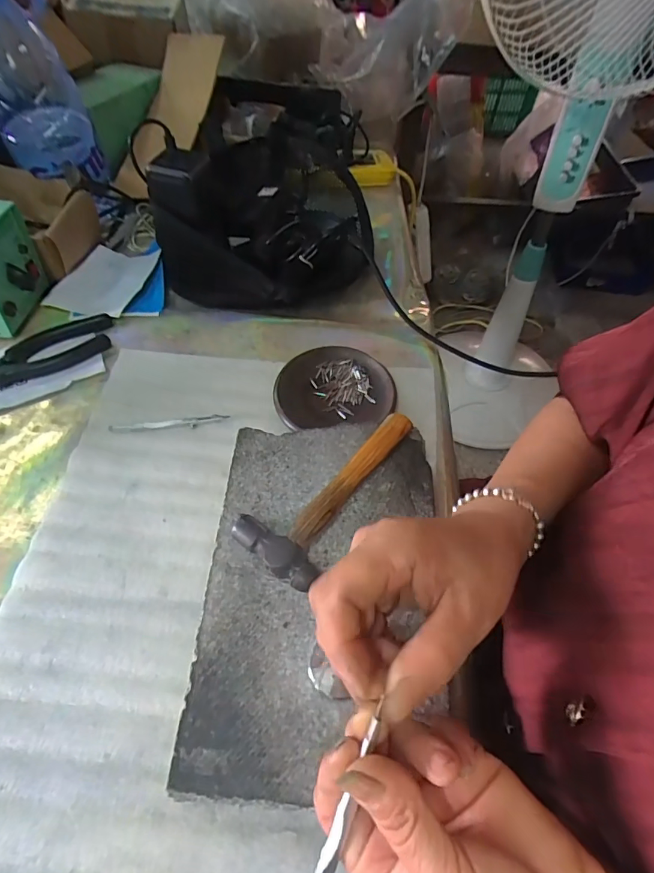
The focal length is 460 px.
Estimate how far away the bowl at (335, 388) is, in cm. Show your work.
Edges: (273, 393), (394, 383)
Actual size across the line of sight ≈ 11.9 cm
Apparent size = √((394 − 273)² + (393 − 383)²) = 121 px
Depth = focal length × actual size ÷ apparent size = 460 × 11.9 ÷ 121 = 45.2 cm
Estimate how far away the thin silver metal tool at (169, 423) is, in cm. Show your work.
Edges: (109, 431), (231, 417)
Actual size across the line of sight ≈ 11.2 cm
Apparent size = √((231 − 109)² + (431 − 417)²) = 123 px
Depth = focal length × actual size ÷ apparent size = 460 × 11.2 ÷ 123 = 41.9 cm
